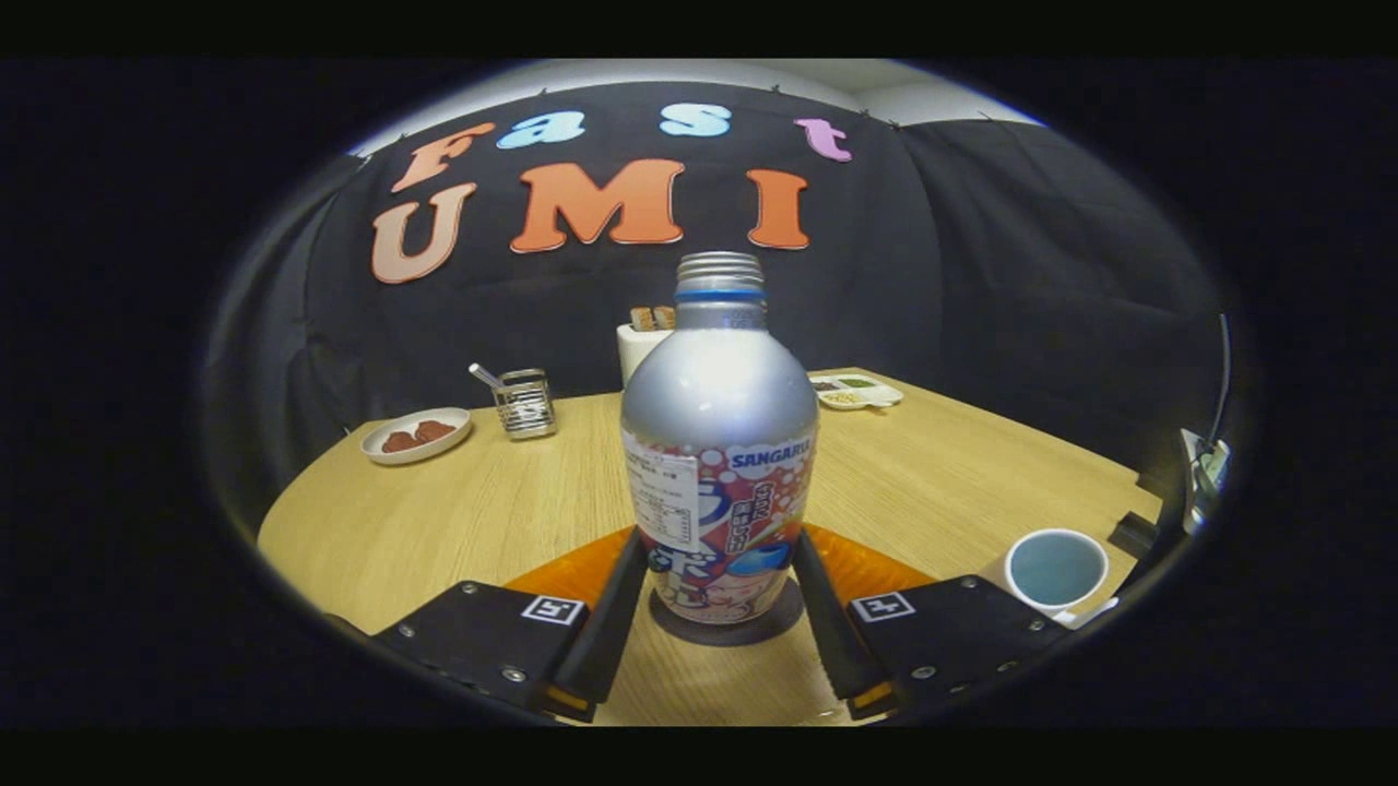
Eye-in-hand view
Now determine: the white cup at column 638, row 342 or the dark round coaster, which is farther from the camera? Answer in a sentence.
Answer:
Of the pair the white cup at column 638, row 342 and the dark round coaster, the one farther out is the white cup.
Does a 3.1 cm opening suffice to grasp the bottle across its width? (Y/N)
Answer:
N
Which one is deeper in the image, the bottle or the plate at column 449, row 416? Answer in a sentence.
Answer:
Comparing the plate at column 449, row 416 with the bottle, the object at greater depth is the plate.
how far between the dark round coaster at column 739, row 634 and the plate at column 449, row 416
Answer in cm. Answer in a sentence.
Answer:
Taking depth into account, the dark round coaster at column 739, row 634 and the plate at column 449, row 416 are 57.8 cm apart.
